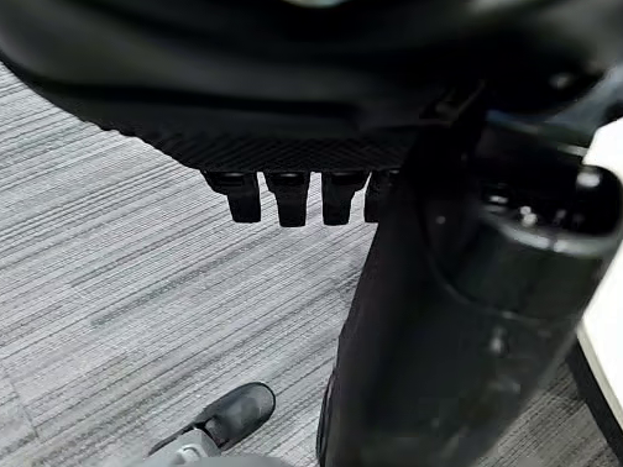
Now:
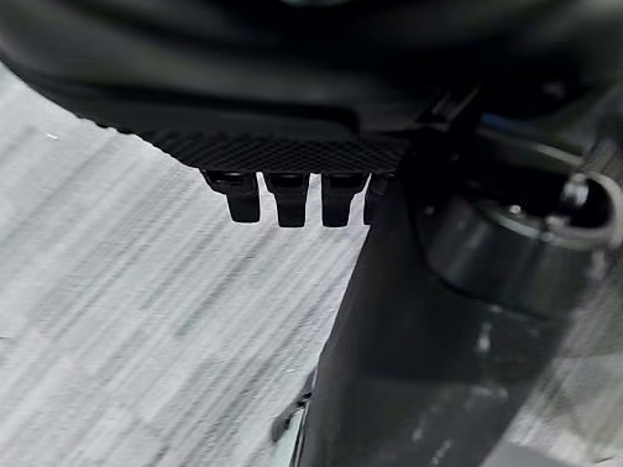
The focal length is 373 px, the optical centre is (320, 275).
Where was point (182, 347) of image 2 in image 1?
[94, 337]
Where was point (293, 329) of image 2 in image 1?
[215, 355]
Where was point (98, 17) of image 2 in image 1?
on the gripper
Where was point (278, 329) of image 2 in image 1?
[200, 351]
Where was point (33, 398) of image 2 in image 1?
out of view
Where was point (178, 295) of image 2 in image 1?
[112, 284]
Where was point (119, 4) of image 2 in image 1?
on the gripper
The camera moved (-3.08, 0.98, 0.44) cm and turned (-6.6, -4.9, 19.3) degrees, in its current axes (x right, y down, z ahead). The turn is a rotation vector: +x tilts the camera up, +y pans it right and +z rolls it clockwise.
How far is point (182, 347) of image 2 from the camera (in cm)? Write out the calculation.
Same point in image 1: (94, 337)
Lens distortion: small
Corrected for the turn = (94, 337) rotated by (6.6, 4.9, -19.3) degrees = (163, 354)
Parallax in x = 163 − 182 = -19 px
Pixels from centre = 163 − 320 = -157 px
Depth = (focal length × move right − pixels from centre × move ahead) ÷ parallax = (373 × (-3.08) − (-157) × 0.44) ÷ (-19) = (-1148.84 − (-69.08)) ÷ (-19) = -1079.76 ÷ (-19) = 56.8 cm
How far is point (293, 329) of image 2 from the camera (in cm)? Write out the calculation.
Same point in image 1: (215, 355)
Lens distortion: small
Corrected for the turn = (215, 355) rotated by (6.6, 4.9, -19.3) degrees = (274, 334)
Parallax in x = 274 − 293 = -19 px
Pixels from centre = 274 − 320 = -46 px
Depth = (focal length × move right − pixels from centre × move ahead) ÷ parallax = (373 × (-3.08) − (-46) × 0.44) ÷ (-19) = (-1148.84 − (-20.24)) ÷ (-19) = -1128.6 ÷ (-19) = 59.4 cm
